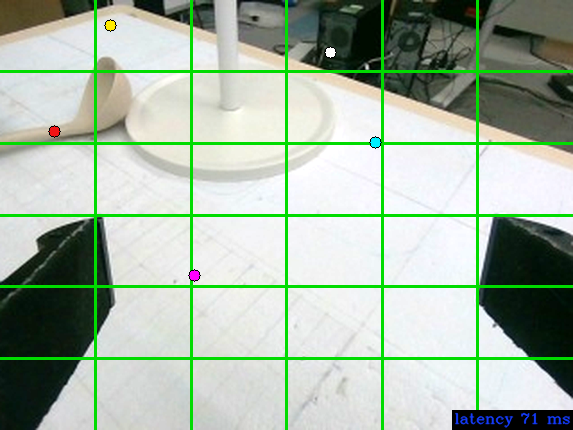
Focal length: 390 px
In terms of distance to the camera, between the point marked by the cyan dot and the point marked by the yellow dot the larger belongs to the point marked by the yellow dot.
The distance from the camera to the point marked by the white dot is 170.3 cm.
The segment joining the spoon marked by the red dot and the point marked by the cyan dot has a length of 30.4 cm.
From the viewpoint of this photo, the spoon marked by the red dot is 34.9 cm away.
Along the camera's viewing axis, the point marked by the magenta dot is 25.4 cm out.
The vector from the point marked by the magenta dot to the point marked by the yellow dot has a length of 51.4 cm.
